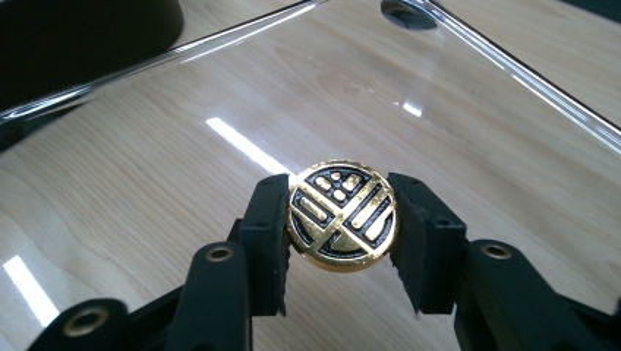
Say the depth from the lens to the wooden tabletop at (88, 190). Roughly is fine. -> roughly 17 centimeters
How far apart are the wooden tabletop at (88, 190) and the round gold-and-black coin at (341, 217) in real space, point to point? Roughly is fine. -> roughly 15 centimeters
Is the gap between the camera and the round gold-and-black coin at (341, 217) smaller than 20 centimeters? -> yes
